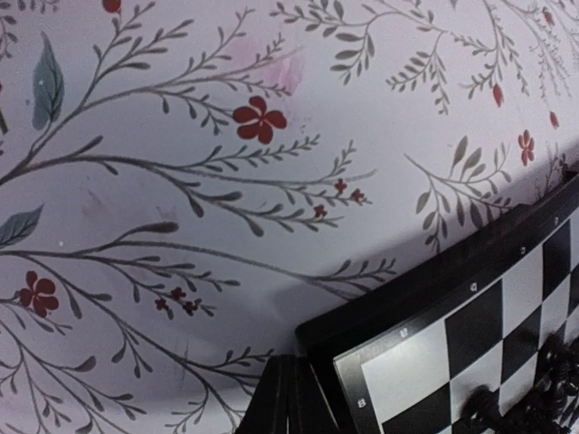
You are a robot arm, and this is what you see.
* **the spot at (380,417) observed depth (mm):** 89
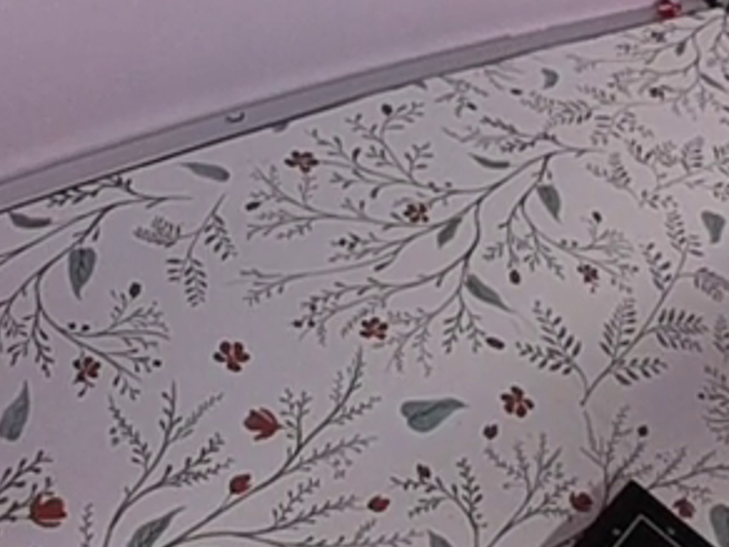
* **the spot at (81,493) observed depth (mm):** 349
